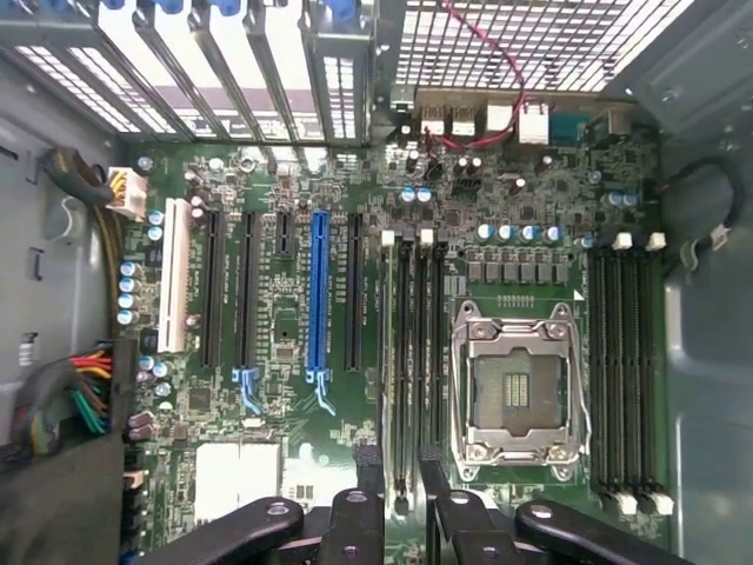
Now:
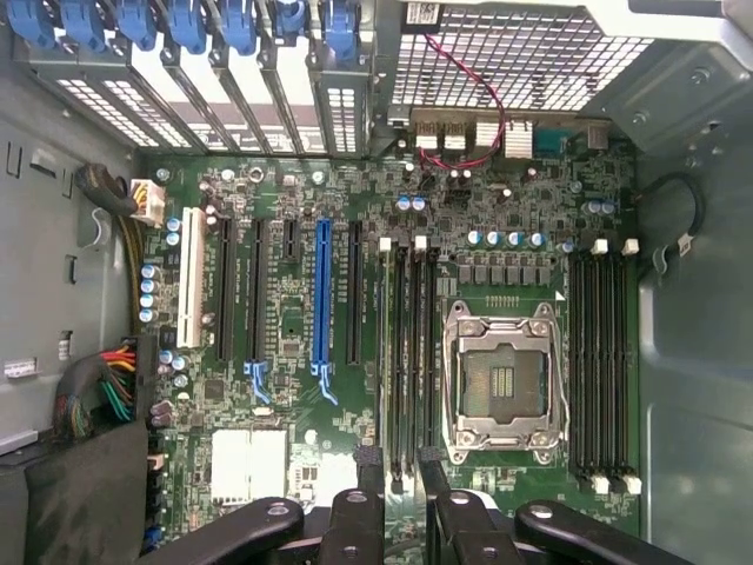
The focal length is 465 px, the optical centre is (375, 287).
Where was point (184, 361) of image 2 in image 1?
[166, 368]
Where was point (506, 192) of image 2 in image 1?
[519, 182]
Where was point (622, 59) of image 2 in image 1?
[653, 28]
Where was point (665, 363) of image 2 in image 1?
[695, 368]
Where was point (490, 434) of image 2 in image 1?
[503, 448]
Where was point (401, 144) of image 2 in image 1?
[405, 130]
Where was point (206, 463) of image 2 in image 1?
[190, 480]
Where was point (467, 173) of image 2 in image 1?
[477, 162]
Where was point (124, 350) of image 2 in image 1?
[98, 355]
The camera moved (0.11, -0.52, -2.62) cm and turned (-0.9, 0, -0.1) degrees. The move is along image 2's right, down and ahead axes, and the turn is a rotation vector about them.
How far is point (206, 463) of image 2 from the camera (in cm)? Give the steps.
In image 1: (190, 480)
Lens distortion: small
Without the rotation = (190, 480) rotated by (0.9, 0, 0.1) degrees = (191, 471)
Disparity in x = 191 − 206 = -15 px
Pixels from centre = 191 − 375 = -184 px
Depth = (focal length × move right − pixels from centre × move ahead) ÷ disparity = (465 × 0.11 − (-184) × (-2.62)) ÷ (-15) = (51.15 − 482.08) ÷ (-15) = -430.93 ÷ (-15) = 28.7 cm
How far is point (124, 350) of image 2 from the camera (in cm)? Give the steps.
In image 1: (98, 355)
Lens distortion: small
Without the rotation = (98, 355) rotated by (0.9, 0, 0.1) degrees = (98, 347)
Disparity in x = 98 − 124 = -26 px
Pixels from centre = 98 − 375 = -277 px
Depth = (focal length × move right − pixels from centre × move ahead) ÷ disparity = (465 × 0.11 − (-277) × (-2.62)) ÷ (-26) = (51.15 − 725.74) ÷ (-26) = -674.59 ÷ (-26) = 25.9 cm
